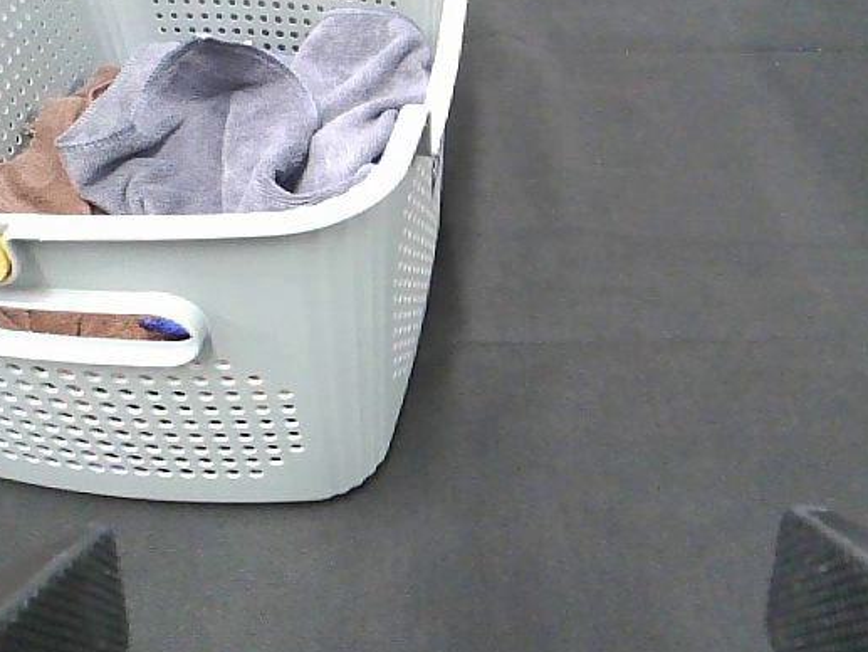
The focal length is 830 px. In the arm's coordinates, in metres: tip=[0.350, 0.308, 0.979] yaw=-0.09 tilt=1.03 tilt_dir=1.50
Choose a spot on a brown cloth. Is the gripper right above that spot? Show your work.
Brown cloth: at (24, 170)
Going straight down, the gripper lands: below the image
Gap right in the image ≈ -0.226 m
Gap up in the image ≈ 0.308 m
Image right, in the arm's axes = (cos(yaw), sin(yaw)) = (cos(-0.09), sin(-0.09)) = (0.996, -0.090)
Image up, in the arm's axes = (-sin(yaw), cos(yaw)) = (0.090, 0.996)
Move = gap right * image right + gap up * image up = -0.226 * (0.996, -0.090) + 0.308 * (0.090, 0.996) = (-0.197, 0.327) m
Goal = tip + move = (0.350, 0.308) + (-0.197, 0.327) = (0.153, 0.635) m
Length of the move = sqrt((-0.197)^2 + 0.327^2) = 0.382 m
Lined up (within 0.02 m)? 0.382 >= 0.02, so no
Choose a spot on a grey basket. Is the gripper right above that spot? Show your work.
Grey basket: at (242, 326)
Going straight down, the gripper lands: below the image
Gap right in the image ≈ -0.070 m
Gap up in the image ≈ 0.138 m
Image right, in the arm's axes = (cos(yaw), sin(yaw)) = (cos(-0.09), sin(-0.09)) = (0.996, -0.090)
Image up, in the arm's axes = (-sin(yaw), cos(yaw)) = (0.090, 0.996)
Move = gap right * image right + gap up * image up = -0.070 * (0.996, -0.090) + 0.138 * (0.090, 0.996) = (-0.057, 0.144) m
Goal = tip + move = (0.350, 0.308) + (-0.057, 0.144) = (0.293, 0.452) m
Length of the move = sqrt((-0.057)^2 + 0.144^2) = 0.155 m
Lined up (within 0.02 m)? 0.155 >= 0.02, so no
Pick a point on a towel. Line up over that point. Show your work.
Towel: at (229, 118)
Going straight down, the gripper lands: below the image
Gap right in the image ≈ -0.125 m
Gap up in the image ≈ 0.358 m
Image right, in the arm's axes = (cos(yaw), sin(yaw)) = (cos(-0.09), sin(-0.09)) = (0.996, -0.090)
Image up, in the arm's axes = (-sin(yaw), cos(yaw)) = (0.090, 0.996)
Move = gap right * image right + gap up * image up = -0.125 * (0.996, -0.090) + 0.358 * (0.090, 0.996) = (-0.092, 0.368) m
Goal = tip + move = (0.350, 0.308) + (-0.092, 0.368) = (0.258, 0.676) m
Length of the move = sqrt((-0.092)^2 + 0.368^2) = 0.379 m
Lined up before moving (within 0.02 m)? 0.379 >= 0.02, so no
